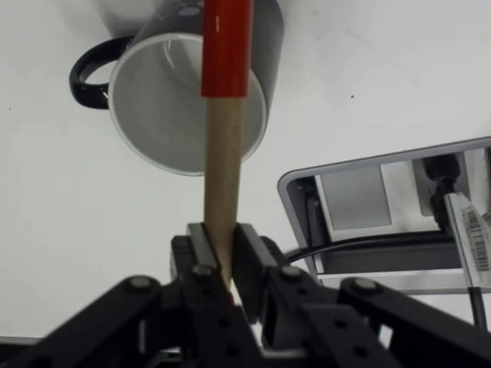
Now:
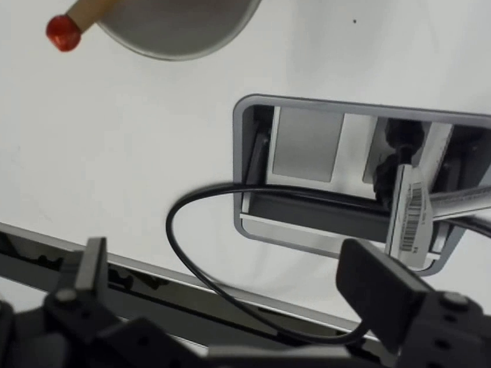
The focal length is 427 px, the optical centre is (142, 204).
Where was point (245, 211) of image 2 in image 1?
[321, 272]
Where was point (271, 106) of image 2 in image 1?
[310, 176]
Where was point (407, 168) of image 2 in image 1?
[452, 196]
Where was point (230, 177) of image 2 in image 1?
[295, 245]
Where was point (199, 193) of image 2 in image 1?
hidden
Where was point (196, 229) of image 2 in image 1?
hidden
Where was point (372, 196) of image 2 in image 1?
[435, 227]
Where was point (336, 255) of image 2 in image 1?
[427, 292]
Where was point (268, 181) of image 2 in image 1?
[333, 238]
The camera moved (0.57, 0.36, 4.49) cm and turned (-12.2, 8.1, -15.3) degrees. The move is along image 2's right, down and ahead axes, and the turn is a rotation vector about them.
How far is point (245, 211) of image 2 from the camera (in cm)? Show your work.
Same point in image 1: (321, 272)
Lens distortion: small
Corrected for the turn = (321, 272) rotated by (12.2, -8.1, 15.3) degrees = (241, 215)
Parallax in x = 241 − 245 = -4 px, too small to triangulate
Estimated depth ≈ 36.7 cm
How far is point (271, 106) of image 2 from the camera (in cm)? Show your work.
Same point in image 1: (310, 176)
Lens distortion: small
Corrected for the turn = (310, 176) rotated by (12.2, -8.1, 15.3) degrees = (261, 124)
Parallax in y = 124 − 106 = 18 px
Pixels from centre = 124 − 204 = -80 px
Depth = (focal length × move down − pixels from centre × move ahead) ÷ parallax = (427 × 0.36 − (-80) × 4.49) ÷ 18 = (153.72 − (-359.2)) ÷ 18 = 512.92 ÷ 18 = 28.5 cm
